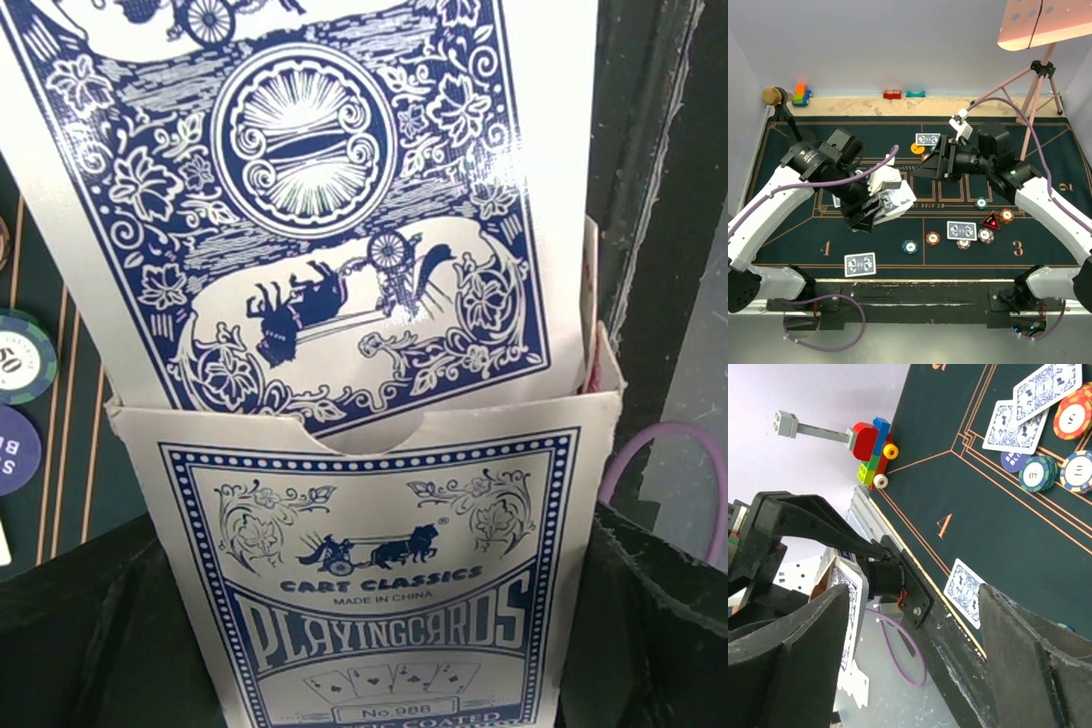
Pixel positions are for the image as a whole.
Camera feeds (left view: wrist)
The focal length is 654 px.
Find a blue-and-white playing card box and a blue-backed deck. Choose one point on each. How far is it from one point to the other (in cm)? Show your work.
Blue-and-white playing card box: pixel (367, 501), depth ≈ 8.6 cm
Blue-backed deck: pixel (293, 197), depth ≈ 7.7 cm
Offset in the image plane ≈ 3.9 cm
Depth offset = 8.6 − 7.7 = 0.9 cm
Distance = √(offset in the image plane² + depth offset²) = √(3.9² + 0.9²) = 4.0 cm
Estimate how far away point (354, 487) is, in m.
0.084
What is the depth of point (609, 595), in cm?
8.8
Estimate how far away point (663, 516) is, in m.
0.412
